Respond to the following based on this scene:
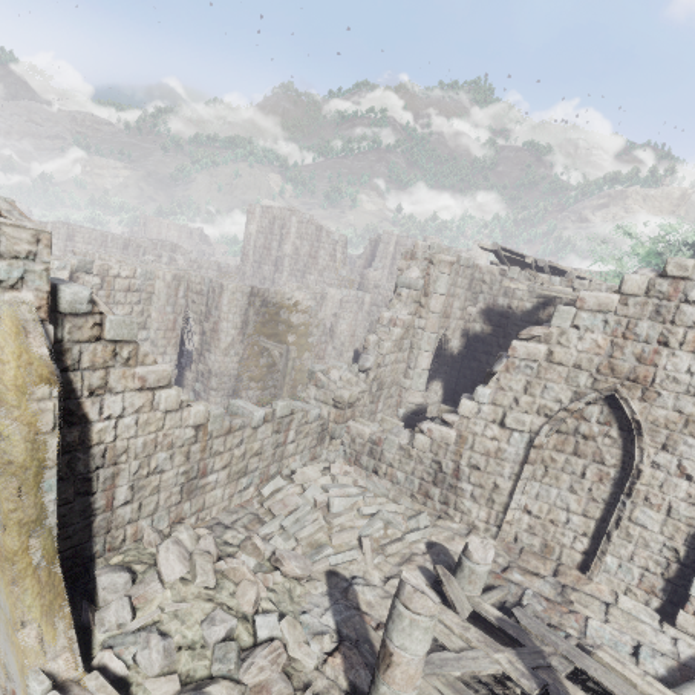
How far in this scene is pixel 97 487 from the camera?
24.0 feet

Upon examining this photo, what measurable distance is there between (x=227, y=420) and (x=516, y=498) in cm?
698

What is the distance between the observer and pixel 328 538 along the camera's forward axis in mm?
9998

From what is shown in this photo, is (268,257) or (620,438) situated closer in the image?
(620,438)

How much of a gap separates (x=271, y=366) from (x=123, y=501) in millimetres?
17714

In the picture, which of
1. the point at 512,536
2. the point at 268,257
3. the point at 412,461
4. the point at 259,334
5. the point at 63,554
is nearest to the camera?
the point at 63,554

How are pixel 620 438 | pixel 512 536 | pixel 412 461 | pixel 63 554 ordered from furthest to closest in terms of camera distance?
pixel 412 461, pixel 512 536, pixel 620 438, pixel 63 554

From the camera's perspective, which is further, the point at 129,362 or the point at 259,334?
the point at 259,334

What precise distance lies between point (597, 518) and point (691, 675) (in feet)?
10.3

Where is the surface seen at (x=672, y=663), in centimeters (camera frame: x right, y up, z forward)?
(572, -563, 886)

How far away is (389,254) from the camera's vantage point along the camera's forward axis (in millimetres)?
50640

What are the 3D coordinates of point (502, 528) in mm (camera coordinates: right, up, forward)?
(3659, -4371, 11799)

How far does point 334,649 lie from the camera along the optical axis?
7328 millimetres

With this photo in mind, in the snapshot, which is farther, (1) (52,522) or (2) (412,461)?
(2) (412,461)

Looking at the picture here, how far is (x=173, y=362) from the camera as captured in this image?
1975cm

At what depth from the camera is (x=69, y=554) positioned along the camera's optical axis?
23.3ft

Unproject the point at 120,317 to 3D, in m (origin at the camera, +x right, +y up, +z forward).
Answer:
(-3.39, 0.43, 7.03)

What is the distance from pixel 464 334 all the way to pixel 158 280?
13.0 metres

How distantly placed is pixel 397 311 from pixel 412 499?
20.6ft

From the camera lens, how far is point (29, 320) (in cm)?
533

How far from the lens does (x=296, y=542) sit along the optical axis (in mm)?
9852

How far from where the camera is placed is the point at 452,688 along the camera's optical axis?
6938mm

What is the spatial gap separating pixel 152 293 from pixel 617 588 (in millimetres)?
17012
